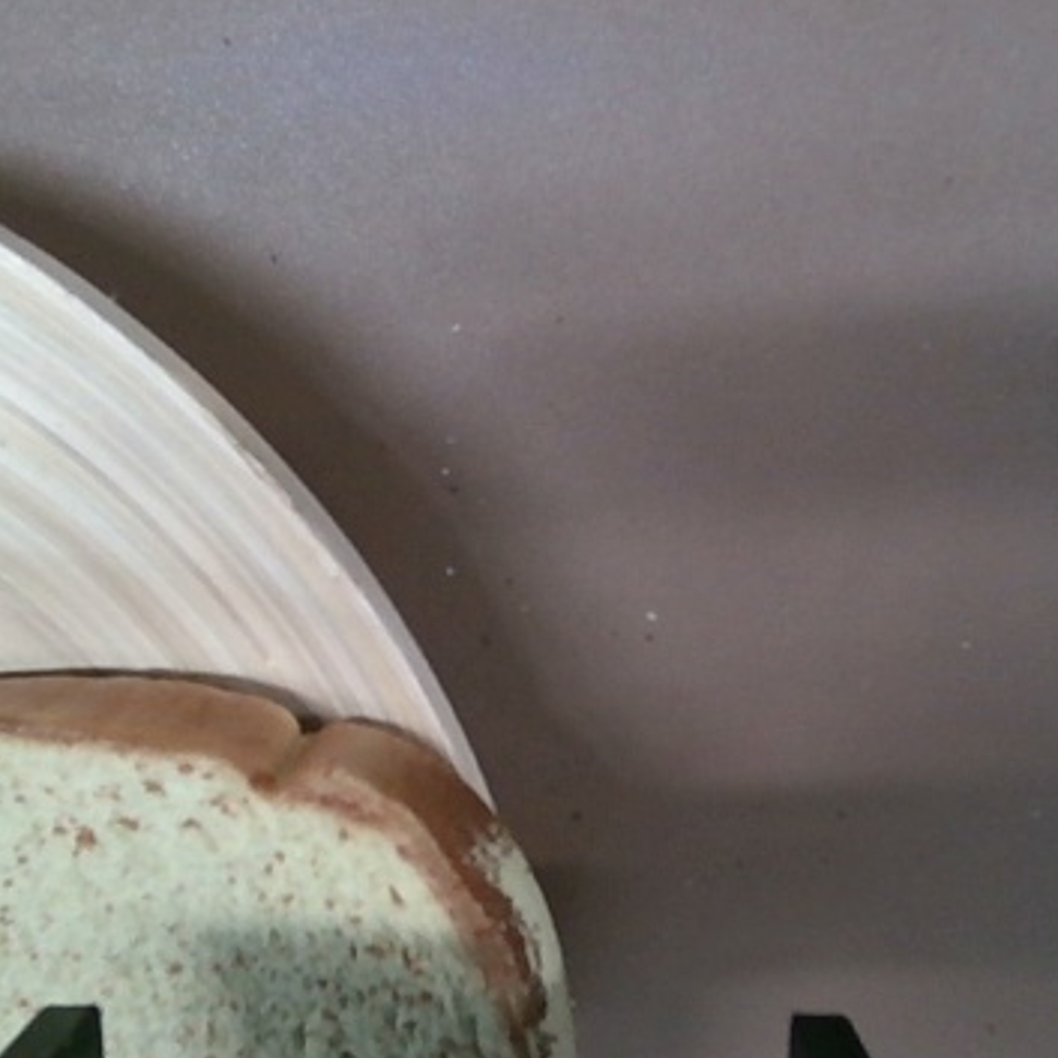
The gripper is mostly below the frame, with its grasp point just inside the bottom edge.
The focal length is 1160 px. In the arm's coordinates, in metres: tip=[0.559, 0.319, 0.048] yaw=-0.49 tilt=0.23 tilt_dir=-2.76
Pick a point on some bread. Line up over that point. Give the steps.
Bread: pixel (307, 933)
Where the gripper would land: (456, 1038)
Offset right in the image ≈ -0.019 m
Offset up in the image ≈ 0.017 m
Image right, in the arm's axes = (cos(yaw), sin(yaw)) = (cos(-0.49), sin(-0.49)) = (0.882, -0.471)
Image up, in the arm's axes = (-sin(yaw), cos(yaw)) = (0.471, 0.882)
Move = offset right * image right + offset up * image up = -0.019 * (0.882, -0.471) + 0.017 * (0.471, 0.882) = (-0.009, 0.024) m
Goal = tip + move = (0.559, 0.319) + (-0.009, 0.024) = (0.550, 0.343) m
Distance to move = sqrt((-0.009)^2 + 0.024^2) = 0.026 m
Lined up before the move (within 0.02 m)? 0.026 >= 0.02, so no
